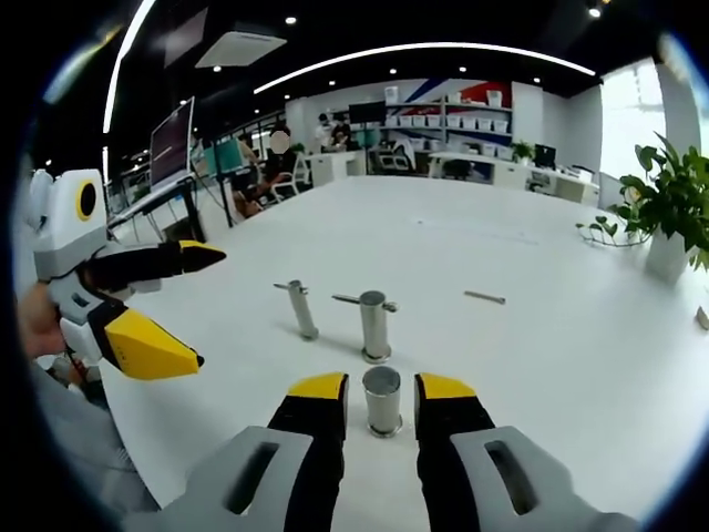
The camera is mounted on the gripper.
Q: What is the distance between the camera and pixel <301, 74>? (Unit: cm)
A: 394.2 centimeters or so.
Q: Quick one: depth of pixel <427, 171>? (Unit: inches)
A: I'd say 183.3 inches.
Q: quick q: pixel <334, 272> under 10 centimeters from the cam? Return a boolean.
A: false
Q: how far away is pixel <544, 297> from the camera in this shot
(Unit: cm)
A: Looks like 24.3 centimeters.
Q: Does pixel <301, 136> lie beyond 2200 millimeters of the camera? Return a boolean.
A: true
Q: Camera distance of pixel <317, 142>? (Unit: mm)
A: 4756 millimeters, roughly.
